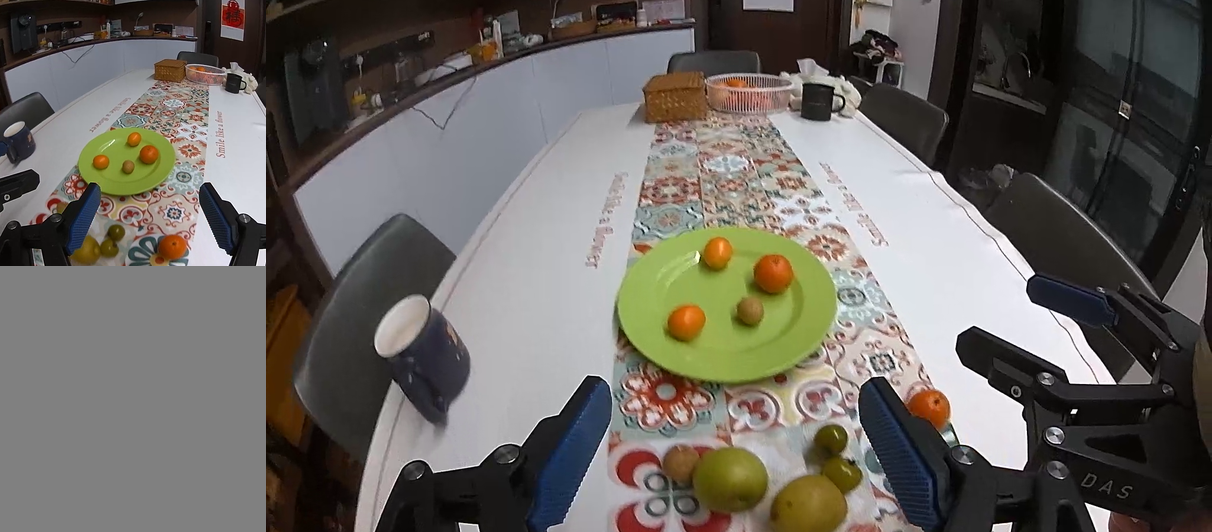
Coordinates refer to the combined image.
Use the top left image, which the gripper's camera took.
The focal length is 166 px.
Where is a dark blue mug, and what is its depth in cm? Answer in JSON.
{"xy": [20, 140], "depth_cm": 34.3}
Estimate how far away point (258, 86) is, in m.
0.815
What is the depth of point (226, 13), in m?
1.556
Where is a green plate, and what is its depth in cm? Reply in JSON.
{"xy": [94, 169], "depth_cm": 33.8}
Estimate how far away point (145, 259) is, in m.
0.200
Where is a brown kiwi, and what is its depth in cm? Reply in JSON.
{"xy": [128, 167], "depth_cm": 33.0}
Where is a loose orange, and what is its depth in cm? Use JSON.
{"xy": [172, 246], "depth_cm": 19.0}
